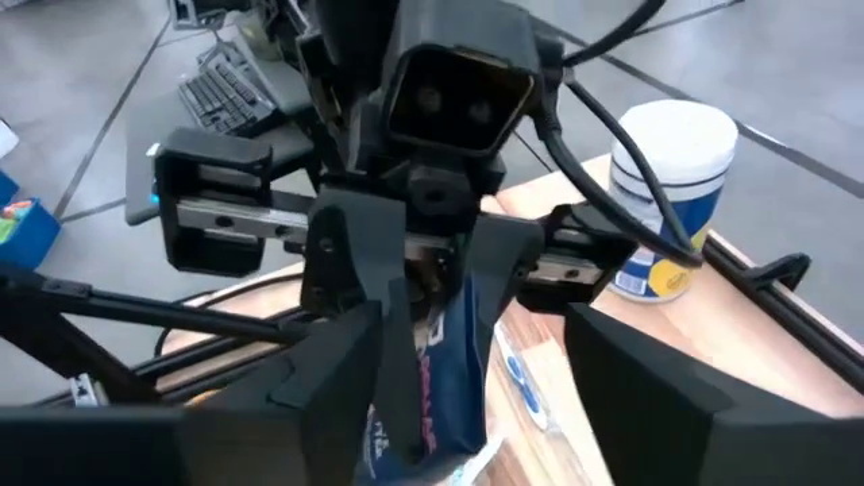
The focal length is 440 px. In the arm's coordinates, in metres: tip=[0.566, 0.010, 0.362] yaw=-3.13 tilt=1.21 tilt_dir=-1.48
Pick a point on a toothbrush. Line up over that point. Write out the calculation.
Toothbrush: pixel (515, 363)
Going straight down, the gripper lands at: (480, 341)
Offset right in the picture: about 0.011 m
Offset up in the picture: about 0.214 m (as if seen from straight overhead; perspective puts the point's pixel below the landing spot)
Picture right, in the arm's axes = (cos(yaw), sin(yaw)) = (cos(-3.13), sin(-3.13)) = (-1.000, -0.012)
Picture up, in the arm's axes = (-sin(yaw), cos(yaw)) = (0.012, -1.000)
Move = offset right * picture right + offset up * picture up = 0.011 * (-1.000, -0.012) + 0.214 * (0.012, -1.000) = (-0.008, -0.214) m
New position = tip + move = (0.566, 0.010) + (-0.008, -0.214) = (0.558, -0.204) m
Length of the move = sqrt((-0.008)^2 + (-0.214)^2) = 0.214 m
Lined up already (within 0.02 m)? 0.214 >= 0.02, so no
